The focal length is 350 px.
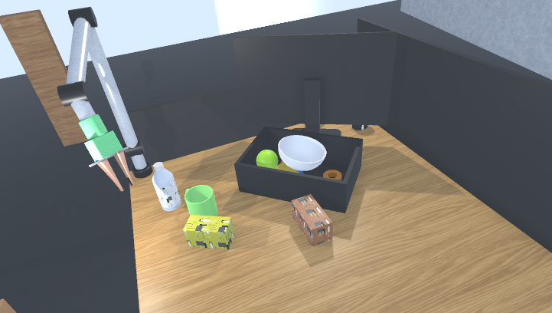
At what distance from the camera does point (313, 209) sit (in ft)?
3.395

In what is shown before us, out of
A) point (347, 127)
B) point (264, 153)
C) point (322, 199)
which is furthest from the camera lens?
point (347, 127)

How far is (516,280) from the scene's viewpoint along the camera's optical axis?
871 mm

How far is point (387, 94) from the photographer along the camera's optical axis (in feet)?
4.244

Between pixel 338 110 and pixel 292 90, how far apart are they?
0.645 feet

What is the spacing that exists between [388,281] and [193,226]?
1.830 feet

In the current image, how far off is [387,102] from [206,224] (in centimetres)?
79.1

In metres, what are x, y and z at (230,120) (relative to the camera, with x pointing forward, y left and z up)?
(1.792, 0.231, 0.182)

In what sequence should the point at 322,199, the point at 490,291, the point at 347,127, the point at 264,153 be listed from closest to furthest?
the point at 490,291 < the point at 322,199 < the point at 264,153 < the point at 347,127

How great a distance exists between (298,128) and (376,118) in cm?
34.7

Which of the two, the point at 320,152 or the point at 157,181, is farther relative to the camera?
the point at 320,152

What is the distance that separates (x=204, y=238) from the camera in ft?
3.345

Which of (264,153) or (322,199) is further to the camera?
(264,153)

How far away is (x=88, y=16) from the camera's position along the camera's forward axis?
40.05 inches

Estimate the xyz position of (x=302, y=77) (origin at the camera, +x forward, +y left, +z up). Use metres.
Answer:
(1.319, -0.098, 0.295)

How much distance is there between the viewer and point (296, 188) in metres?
1.129

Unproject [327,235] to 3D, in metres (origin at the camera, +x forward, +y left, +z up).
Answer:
(1.010, -0.149, -0.229)

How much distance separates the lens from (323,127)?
1.553m

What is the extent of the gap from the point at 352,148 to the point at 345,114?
17.6 centimetres

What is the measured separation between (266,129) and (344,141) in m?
0.306

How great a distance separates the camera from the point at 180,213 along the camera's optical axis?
117.5 centimetres

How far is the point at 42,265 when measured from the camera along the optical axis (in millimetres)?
1959
